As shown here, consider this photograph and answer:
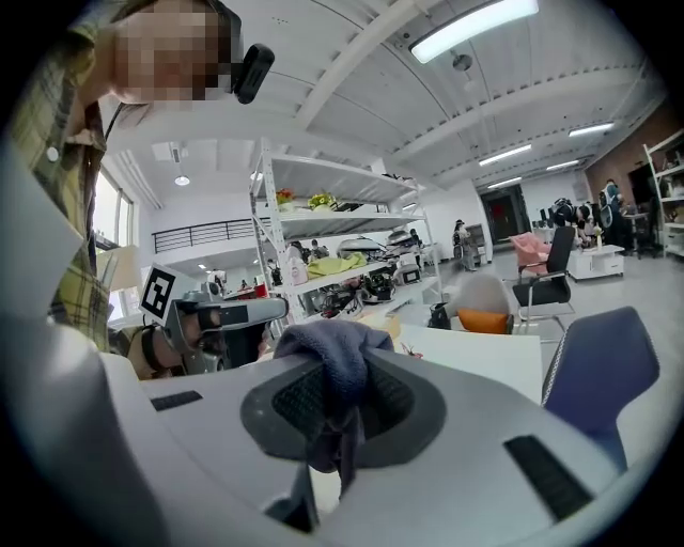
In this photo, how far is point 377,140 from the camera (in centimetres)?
228.7

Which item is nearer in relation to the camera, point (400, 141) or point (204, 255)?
point (400, 141)

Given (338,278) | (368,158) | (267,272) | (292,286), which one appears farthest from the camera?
(368,158)

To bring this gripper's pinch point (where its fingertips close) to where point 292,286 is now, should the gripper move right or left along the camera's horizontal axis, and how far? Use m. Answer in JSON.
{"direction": "left", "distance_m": 0.295}

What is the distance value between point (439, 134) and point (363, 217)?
238.8 centimetres

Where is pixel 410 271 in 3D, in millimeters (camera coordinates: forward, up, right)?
(2029, -54, 830)

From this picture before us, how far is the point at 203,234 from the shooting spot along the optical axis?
16.845 ft

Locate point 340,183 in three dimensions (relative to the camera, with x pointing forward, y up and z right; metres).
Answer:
(1.482, 0.832, -0.068)

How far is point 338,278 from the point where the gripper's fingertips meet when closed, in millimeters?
945

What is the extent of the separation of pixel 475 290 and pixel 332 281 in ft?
3.256

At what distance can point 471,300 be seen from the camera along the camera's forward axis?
0.965m

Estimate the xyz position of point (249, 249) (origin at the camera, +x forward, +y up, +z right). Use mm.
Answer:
(6251, 781, -4164)

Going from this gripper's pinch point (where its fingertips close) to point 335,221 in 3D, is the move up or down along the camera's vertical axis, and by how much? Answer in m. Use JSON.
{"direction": "up", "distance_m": 0.439}

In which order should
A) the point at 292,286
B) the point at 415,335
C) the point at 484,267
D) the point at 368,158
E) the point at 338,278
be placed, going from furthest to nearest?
the point at 484,267 → the point at 368,158 → the point at 338,278 → the point at 292,286 → the point at 415,335

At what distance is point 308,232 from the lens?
1.484 meters

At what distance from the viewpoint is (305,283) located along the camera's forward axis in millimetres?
910

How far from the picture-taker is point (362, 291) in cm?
158.1

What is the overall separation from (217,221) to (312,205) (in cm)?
672.5

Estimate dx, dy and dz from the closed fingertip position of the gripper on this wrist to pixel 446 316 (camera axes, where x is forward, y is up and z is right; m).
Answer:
(0.944, -0.306, 0.730)

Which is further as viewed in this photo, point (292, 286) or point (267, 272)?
point (267, 272)

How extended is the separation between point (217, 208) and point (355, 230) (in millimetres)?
6693

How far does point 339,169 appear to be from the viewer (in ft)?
3.942

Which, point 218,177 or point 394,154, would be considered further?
point 218,177

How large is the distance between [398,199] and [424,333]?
2.366 meters

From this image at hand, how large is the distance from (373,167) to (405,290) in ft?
7.062

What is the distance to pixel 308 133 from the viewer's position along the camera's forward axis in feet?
5.238

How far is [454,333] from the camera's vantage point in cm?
49.4
